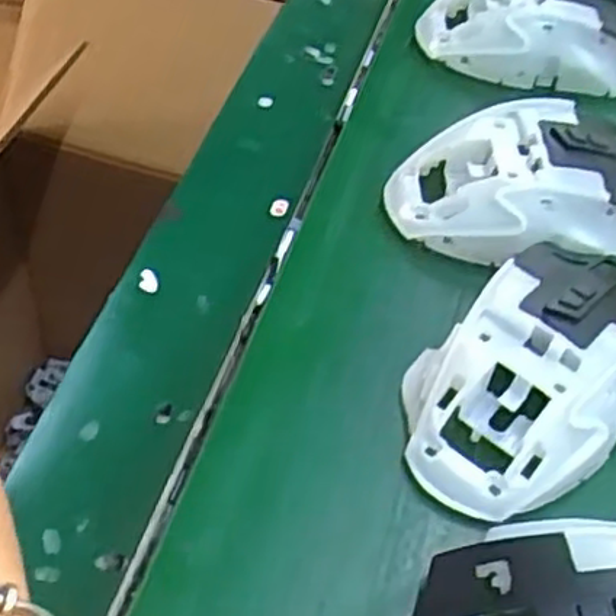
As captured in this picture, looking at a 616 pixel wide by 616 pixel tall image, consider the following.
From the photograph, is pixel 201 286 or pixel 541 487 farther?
pixel 201 286

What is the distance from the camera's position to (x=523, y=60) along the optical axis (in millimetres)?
423

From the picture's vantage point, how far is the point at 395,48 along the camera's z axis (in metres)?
0.450

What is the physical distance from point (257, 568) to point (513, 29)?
26.6 cm

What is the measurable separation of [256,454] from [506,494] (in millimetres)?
84

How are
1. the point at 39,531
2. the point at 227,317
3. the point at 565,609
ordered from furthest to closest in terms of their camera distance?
the point at 227,317 → the point at 39,531 → the point at 565,609

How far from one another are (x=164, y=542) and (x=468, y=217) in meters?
0.162

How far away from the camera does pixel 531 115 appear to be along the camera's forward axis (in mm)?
369

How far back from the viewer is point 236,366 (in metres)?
0.332

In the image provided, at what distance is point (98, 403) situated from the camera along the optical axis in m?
0.313

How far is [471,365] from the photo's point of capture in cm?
30.3

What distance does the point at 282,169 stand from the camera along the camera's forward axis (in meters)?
0.381

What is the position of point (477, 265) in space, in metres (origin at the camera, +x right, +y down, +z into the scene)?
(0.065, -0.016, 0.359)

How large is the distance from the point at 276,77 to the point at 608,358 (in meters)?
0.205

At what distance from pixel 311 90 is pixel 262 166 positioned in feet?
0.182

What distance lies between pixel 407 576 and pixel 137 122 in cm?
67.9

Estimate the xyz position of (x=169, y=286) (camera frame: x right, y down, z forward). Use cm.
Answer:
(-5.1, -0.8, 34.7)

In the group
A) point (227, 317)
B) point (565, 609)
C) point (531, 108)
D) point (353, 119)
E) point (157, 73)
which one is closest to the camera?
point (565, 609)

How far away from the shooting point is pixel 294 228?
1.229ft

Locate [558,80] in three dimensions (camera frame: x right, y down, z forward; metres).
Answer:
(0.114, -0.103, 0.426)

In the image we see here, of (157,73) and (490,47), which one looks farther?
(157,73)

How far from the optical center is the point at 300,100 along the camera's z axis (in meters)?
0.413

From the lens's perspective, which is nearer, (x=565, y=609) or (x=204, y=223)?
(x=565, y=609)
